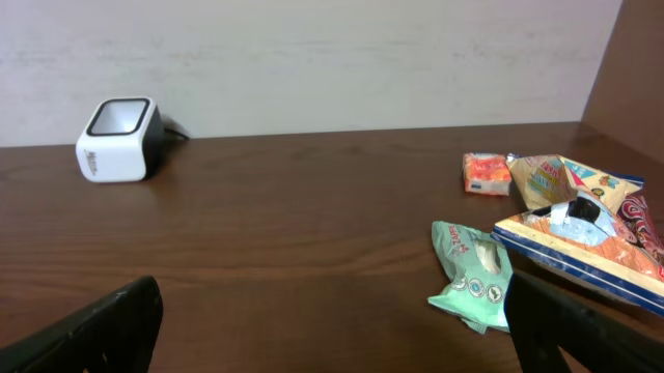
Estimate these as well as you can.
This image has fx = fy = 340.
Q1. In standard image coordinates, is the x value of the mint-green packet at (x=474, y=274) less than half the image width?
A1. no

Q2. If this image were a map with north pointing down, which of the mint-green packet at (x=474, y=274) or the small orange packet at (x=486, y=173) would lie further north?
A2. the mint-green packet

